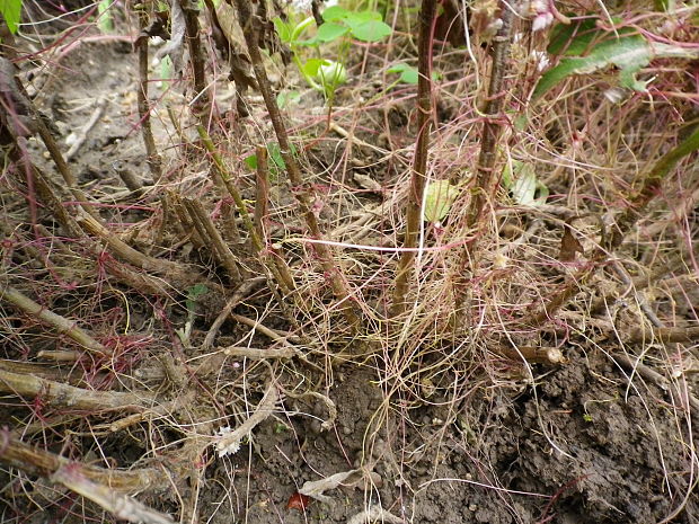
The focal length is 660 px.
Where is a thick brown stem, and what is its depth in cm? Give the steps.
Location: (622, 224)
Edges: (539, 323), (697, 125)
Size in pixels = sqrt((697 - 539)**2 + (323 - 125)**2) = 253 px
True size ~ 16.4 cm
Distance = focal length * true size / size in pixels = 660 * 16.4 / 253 = 42.8 cm
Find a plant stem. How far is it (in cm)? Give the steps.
Location: (146, 107)
Edges: (139, 12), (157, 181)
Size in pixels = sqrt((157 - 139)**2 + (181 - 12)**2) = 170 px
True size ~ 14.7 cm
Distance = focal length * true size / size in pixels = 660 * 14.7 / 170 = 57.1 cm
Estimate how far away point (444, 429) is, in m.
0.538
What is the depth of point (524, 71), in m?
0.468
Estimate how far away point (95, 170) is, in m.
0.664
